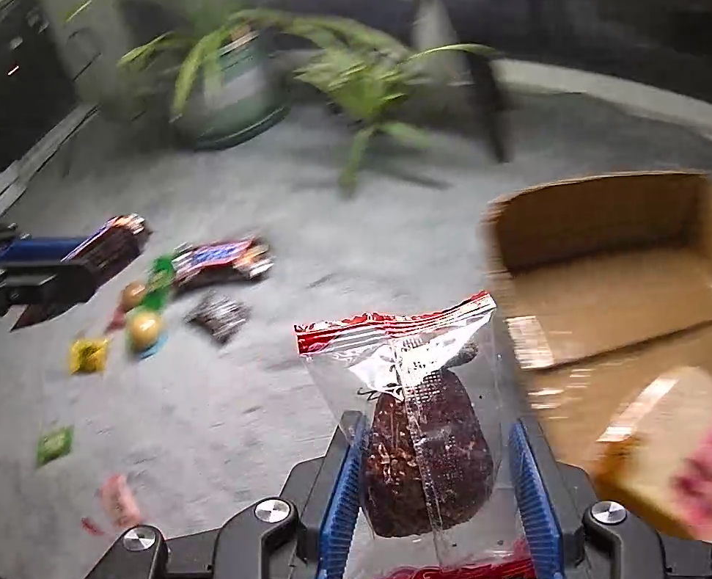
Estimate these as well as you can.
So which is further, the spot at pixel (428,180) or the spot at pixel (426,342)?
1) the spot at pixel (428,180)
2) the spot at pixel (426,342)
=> 1
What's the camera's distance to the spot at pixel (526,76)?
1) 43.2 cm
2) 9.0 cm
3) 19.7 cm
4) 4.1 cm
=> 1
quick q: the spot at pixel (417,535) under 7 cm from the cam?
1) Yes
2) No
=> 2
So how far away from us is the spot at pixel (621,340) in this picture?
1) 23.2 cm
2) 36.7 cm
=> 1
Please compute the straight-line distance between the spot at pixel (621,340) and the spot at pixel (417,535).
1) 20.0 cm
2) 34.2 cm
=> 1
